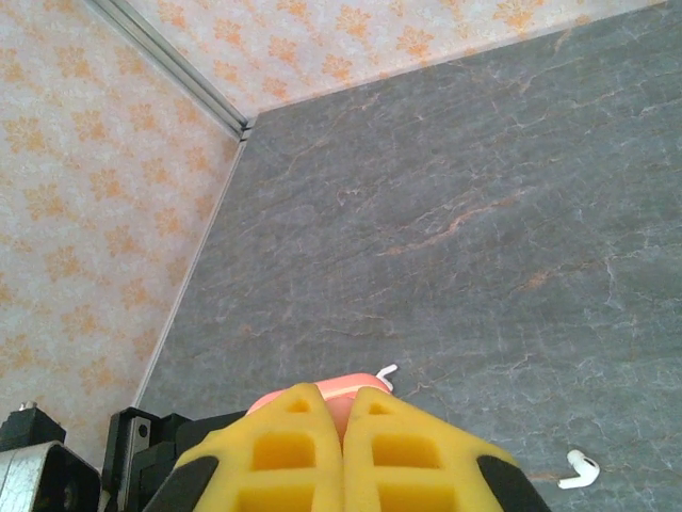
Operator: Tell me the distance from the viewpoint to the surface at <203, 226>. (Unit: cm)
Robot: The camera is 83.7 centimeters from the surface at <203, 226>.
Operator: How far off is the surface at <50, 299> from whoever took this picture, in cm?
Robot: 61.6 centimeters from the camera.
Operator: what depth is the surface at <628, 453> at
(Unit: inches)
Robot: I'd estimate 12.1 inches.
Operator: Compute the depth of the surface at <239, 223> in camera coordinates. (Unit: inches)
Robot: I'd say 27.6 inches.
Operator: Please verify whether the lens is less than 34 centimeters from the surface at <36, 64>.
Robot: No
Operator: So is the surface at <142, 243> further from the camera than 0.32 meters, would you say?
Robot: Yes
